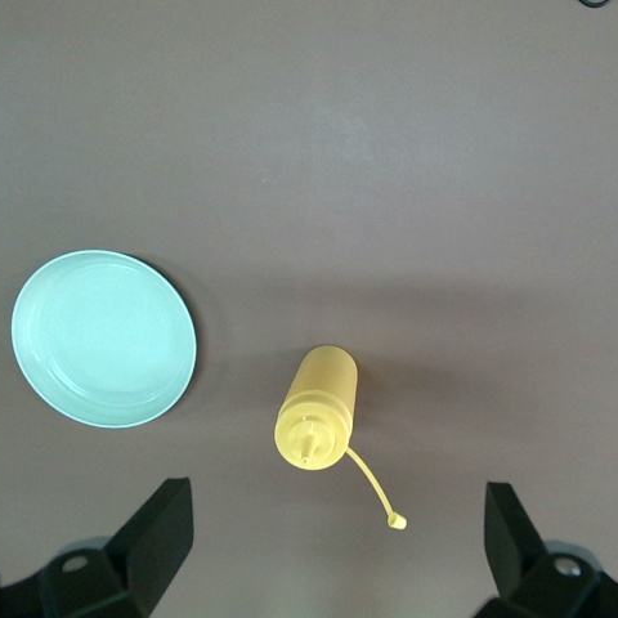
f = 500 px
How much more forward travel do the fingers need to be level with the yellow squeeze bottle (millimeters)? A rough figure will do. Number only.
230
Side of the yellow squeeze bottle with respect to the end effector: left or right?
left
